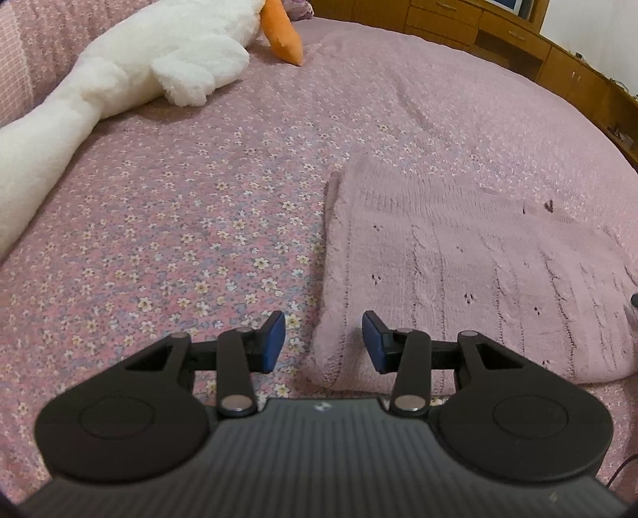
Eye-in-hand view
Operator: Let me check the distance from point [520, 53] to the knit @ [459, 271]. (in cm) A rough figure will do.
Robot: About 270cm
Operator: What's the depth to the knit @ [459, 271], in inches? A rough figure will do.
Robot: About 9in
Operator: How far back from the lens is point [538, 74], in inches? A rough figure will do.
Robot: About 65in
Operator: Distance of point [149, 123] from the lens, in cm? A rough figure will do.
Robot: About 35cm
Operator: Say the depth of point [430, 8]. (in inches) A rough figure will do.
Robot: About 61in
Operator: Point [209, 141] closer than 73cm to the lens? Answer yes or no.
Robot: Yes
